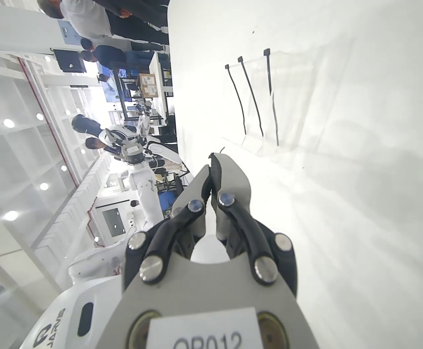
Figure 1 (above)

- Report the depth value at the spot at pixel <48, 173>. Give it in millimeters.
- 3626 mm.
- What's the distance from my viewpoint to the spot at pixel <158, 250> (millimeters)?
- 62 mm.
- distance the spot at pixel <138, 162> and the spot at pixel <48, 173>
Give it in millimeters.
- 5001 mm.
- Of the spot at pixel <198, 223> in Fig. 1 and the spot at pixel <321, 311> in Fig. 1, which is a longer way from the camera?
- The spot at pixel <321, 311> in Fig. 1.
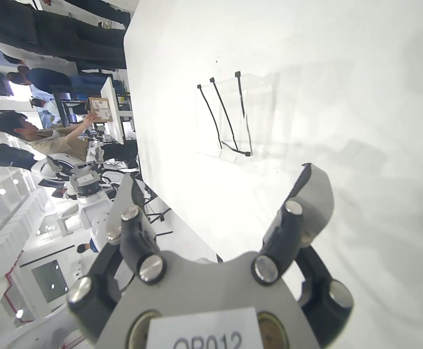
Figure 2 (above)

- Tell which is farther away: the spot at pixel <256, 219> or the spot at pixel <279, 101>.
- The spot at pixel <256, 219>.
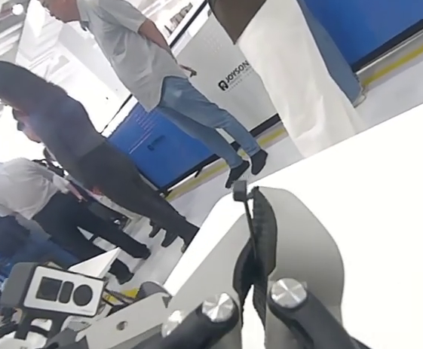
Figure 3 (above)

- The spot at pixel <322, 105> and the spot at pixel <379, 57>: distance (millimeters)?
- 1282 mm.
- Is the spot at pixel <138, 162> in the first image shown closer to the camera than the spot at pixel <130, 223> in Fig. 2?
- No.
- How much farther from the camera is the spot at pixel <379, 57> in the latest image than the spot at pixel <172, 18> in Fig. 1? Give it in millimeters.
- 1648 mm.
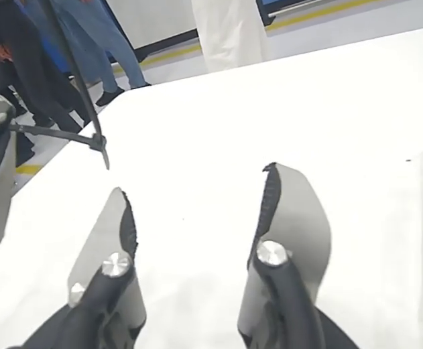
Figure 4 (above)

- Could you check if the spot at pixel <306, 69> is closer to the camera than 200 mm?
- No.
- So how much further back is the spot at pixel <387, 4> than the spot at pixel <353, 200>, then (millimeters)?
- 1431 mm.
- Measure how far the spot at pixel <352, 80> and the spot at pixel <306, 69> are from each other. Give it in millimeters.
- 73 mm.
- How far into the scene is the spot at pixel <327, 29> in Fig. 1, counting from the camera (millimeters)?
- 118 mm.
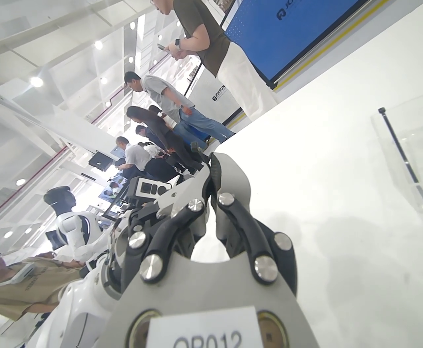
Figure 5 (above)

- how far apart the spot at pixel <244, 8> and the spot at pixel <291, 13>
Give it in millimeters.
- 516 mm.
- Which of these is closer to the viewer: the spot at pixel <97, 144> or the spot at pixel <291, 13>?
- The spot at pixel <291, 13>.
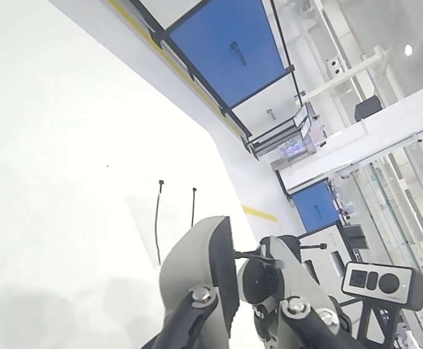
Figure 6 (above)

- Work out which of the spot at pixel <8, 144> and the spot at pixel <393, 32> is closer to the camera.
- The spot at pixel <8, 144>.
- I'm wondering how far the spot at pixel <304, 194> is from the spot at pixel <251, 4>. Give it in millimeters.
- 2419 mm.
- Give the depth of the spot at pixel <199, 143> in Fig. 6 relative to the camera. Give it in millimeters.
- 582 mm.
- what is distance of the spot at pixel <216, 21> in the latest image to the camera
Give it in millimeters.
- 1960 mm.
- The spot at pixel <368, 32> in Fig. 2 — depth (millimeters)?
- 103 mm.
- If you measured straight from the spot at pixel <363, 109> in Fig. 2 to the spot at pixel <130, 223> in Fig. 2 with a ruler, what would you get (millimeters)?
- 178 mm.
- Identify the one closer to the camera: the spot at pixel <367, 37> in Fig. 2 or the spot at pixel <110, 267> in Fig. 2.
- The spot at pixel <110, 267> in Fig. 2.
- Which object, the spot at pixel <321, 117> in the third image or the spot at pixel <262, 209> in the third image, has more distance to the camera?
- The spot at pixel <321, 117> in the third image.
